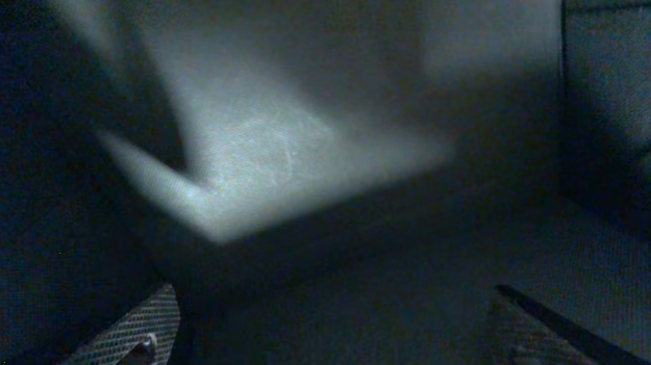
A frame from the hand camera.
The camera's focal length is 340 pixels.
Input: How far is the surface at x=526, y=54 to the surface at x=384, y=59 (centimeters)?
Output: about 5.6 cm
Input: In this image, which is closer: the surface at x=478, y=77 or the surface at x=529, y=196?
Output: the surface at x=478, y=77
Input: What is the depth value of the surface at x=384, y=59 (centimeters)?
Output: about 12.1 cm
Input: Is the distance from the camera to the surface at x=116, y=35 smaller than the distance from the camera to the surface at x=329, y=168? Yes or no?
Output: yes
Input: Find the distance between the surface at x=526, y=54 and the camera. Use centimeters.
Output: about 12.7 cm
Input: Camera-to-surface at x=298, y=80 range (centimeters)?
Output: about 12.0 cm
